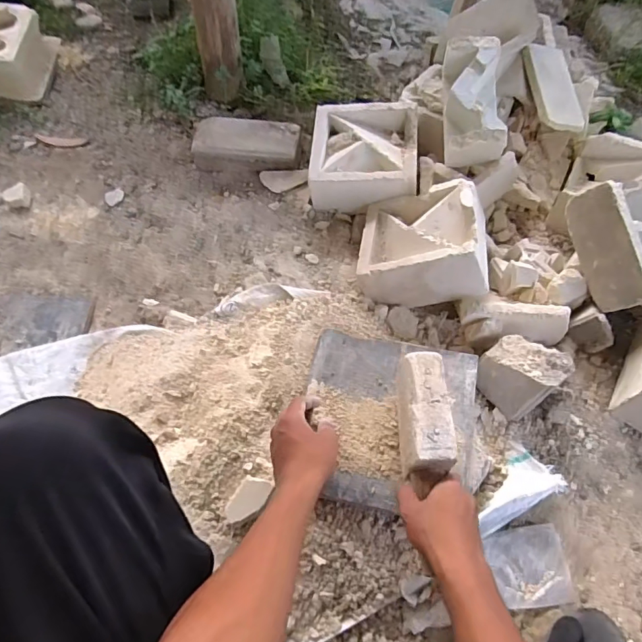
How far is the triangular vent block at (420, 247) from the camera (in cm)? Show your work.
Edges: (359, 247), (487, 247)
True size ≈ 22.7 cm
Size in the image = 487 - 359 = 128 px
Focal length ≈ 480 px
Depth = focal length × true size / size in the image = 480 × 22.7 / 128 = 85.1 cm
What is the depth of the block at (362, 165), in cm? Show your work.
Edges: (351, 103), (351, 214)
True size ≈ 21.8 cm
Size in the image = 214 - 103 = 111 px
Depth = focal length × true size / size in the image = 480 × 21.8 / 111 = 94.3 cm
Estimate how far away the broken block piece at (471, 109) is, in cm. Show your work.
Edges: (471, 36), (476, 165)
True size ≈ 23.9 cm
Size in the image = √((476 - 471)² + (165 - 36)²) = 129 px
Depth = focal length × true size / size in the image = 480 × 23.9 / 129 = 88.9 cm
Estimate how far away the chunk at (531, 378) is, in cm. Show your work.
Edges: (500, 411), (567, 353)
True size ≈ 13.8 cm
Size in the image = √((567 - 500)² + (411 - 353)²) = 89 px
Depth = focal length × true size / size in the image = 480 × 13.8 / 89 = 74.4 cm
